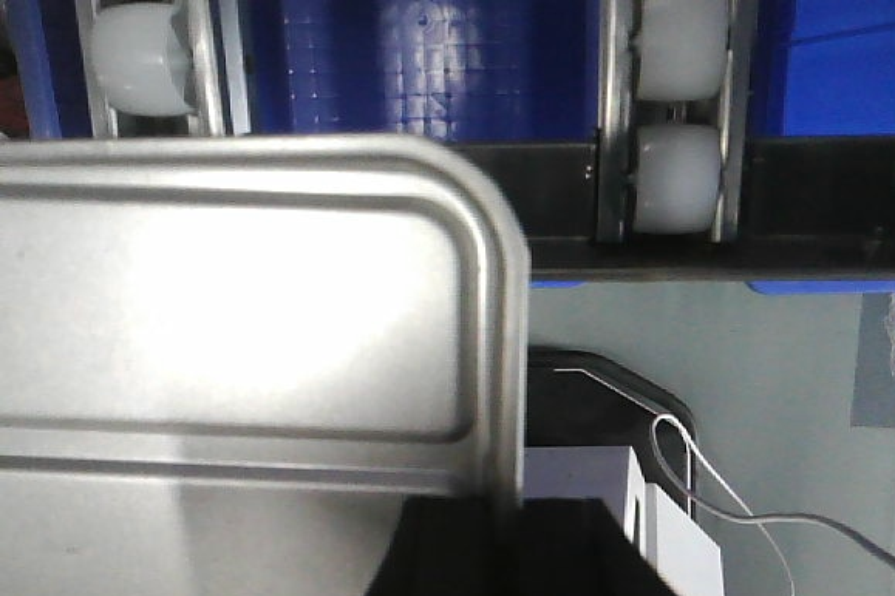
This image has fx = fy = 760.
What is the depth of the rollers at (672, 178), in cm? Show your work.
Actual span ≈ 2.4 cm
Edge pixels: (634, 178), (719, 178)
Span in pixels = 719 - 634 = 85 px
Depth = focal length × actual span / span in pixels = 760 × 2.4 / 85 = 21.5 cm
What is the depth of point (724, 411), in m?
0.901
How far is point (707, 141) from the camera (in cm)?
21.1
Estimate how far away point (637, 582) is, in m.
0.089
